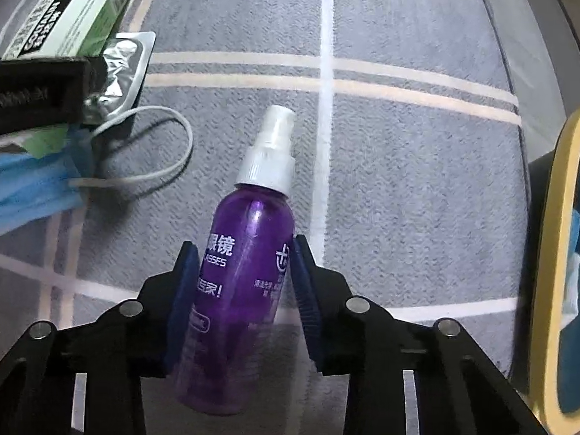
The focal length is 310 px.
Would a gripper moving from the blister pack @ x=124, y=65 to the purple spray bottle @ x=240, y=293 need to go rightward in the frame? Yes
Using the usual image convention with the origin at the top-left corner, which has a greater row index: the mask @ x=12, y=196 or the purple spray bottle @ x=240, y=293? The purple spray bottle
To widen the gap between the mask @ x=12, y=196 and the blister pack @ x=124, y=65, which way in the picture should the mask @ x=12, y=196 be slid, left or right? Left
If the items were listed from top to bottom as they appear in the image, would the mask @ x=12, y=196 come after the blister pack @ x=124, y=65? Yes
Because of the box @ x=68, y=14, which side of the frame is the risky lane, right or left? Left
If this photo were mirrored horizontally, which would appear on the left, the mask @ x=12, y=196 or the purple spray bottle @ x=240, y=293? The purple spray bottle
